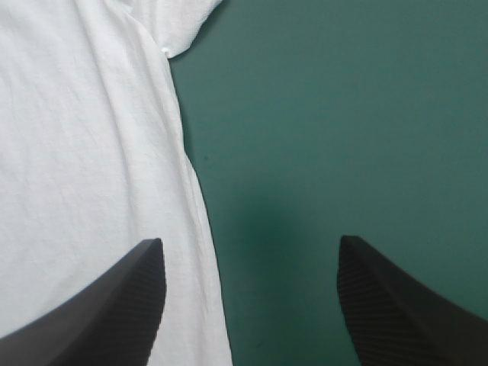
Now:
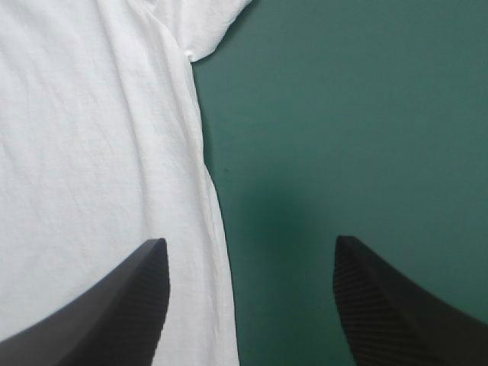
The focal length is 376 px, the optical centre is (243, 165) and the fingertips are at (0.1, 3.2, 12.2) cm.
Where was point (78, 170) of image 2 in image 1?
[63, 165]
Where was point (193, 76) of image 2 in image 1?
[170, 71]
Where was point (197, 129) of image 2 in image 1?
[176, 118]
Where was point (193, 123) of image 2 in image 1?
[172, 113]
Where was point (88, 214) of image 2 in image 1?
[75, 207]
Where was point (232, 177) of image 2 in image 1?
[212, 163]
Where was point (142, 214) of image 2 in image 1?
[128, 204]
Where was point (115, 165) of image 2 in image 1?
[99, 157]
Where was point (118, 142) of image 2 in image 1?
[101, 136]
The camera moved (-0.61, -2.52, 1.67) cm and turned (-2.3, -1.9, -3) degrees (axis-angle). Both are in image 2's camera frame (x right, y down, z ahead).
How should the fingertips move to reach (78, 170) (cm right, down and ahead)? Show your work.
Same point in image 1: (63, 165)
Lens distortion: small
With the camera's turn undone = (63, 165) rotated by (2.3, 1.9, 3) degrees = (79, 141)
Shift in y = 141 - 170 = -29 px
Pixels from centre = 141 - 165 = -24 px
Depth = (focal length * move down - pixels from centre * move ahead) / shift = (376 * (-2.52) - (-24) * 1.67) / (-29) = (-947.52 - (-40.08)) / (-29) = -907.44 / (-29) = 31.3 cm
Right of the camera = (x - centre x) * depth / focal length = (78 - 243) * 31.3 / 376 = -13.7 cm
Down from the camera = (y - centre y) * depth / focal length = (170 - 165) * 31.3 / 376 = 0.4 cm
Offset = (right, down, depth) - fingertips = (-13.7, 0.4, 31.3) - (0.1, 3.2, 12.2) = (-13.8, -2.8, 19.1) cm
Between the fingers? no
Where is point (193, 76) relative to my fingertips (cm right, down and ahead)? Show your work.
Same point in image 1: (170, 71)
Lens distortion: small
With the camera's turn undone = (170, 71) rotated by (2.3, 1.9, 3) degrees = (188, 52)
Shift in y = 52 - 76 = -24 px
Pixels from centre = 52 - 165 = -113 px
Depth = (focal length * move down - pixels from centre * move ahead) / shift = (376 * (-2.52) - (-113) * 1.67) / (-24) = (-947.52 - (-188.71)) / (-24) = -758.81 / (-24) = 31.6 cm
Right of the camera = (x - centre x) * depth / focal length = (193 - 243) * 31.6 / 376 = -4.2 cm
Down from the camera = (y - centre y) * depth / focal length = (76 - 165) * 31.6 / 376 = -7.5 cm
Offset = (right, down, depth) - fingertips = (-4.2, -7.5, 31.6) - (0.1, 3.2, 12.2) = (-4.3, -10.7, 19.4) cm
Between the fingers? no
